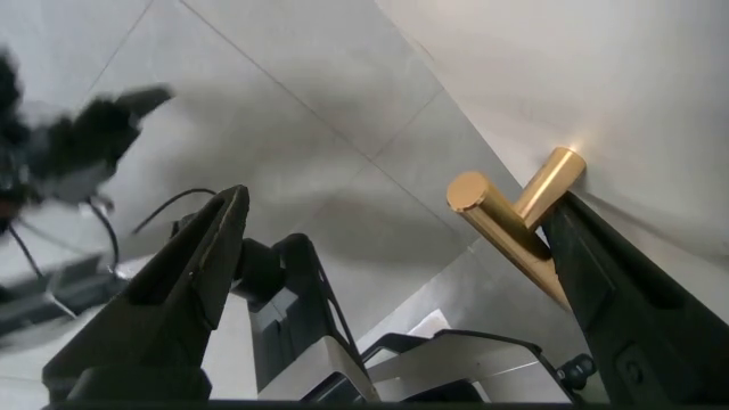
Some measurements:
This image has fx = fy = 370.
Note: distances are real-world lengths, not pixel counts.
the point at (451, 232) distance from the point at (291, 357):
0.50m.
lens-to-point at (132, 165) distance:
0.57m.
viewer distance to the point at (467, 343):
0.56m.
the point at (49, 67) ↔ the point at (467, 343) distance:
0.68m.
